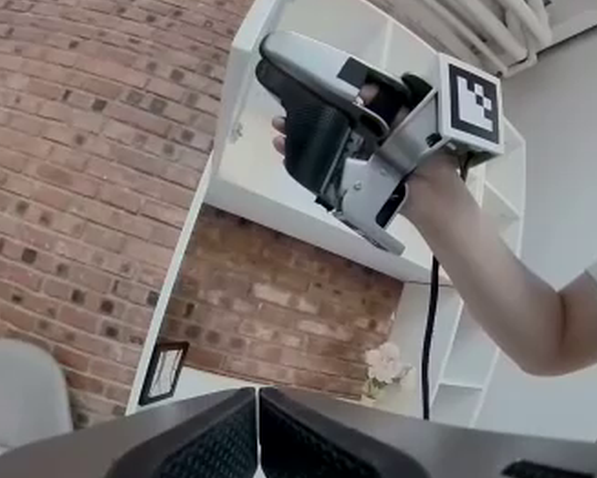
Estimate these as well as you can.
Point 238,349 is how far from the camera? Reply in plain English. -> Along the camera's viewing axis, point 238,349 is 0.754 m out.
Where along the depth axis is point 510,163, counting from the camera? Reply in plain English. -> The camera is separated from point 510,163 by 0.952 m.
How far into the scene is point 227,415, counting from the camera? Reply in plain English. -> In this image, the depth of point 227,415 is roughly 0.080 m.
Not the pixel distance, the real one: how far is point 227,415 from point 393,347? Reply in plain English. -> Point 227,415 and point 393,347 sit about 0.772 m from each other.
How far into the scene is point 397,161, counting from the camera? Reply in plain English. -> Seen from the camera, point 397,161 lies at a depth of 0.188 m.
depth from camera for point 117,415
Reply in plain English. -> The distance from the camera to point 117,415 comes out to 0.592 m.
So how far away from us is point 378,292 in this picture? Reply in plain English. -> The distance from the camera to point 378,292 is 0.964 m.
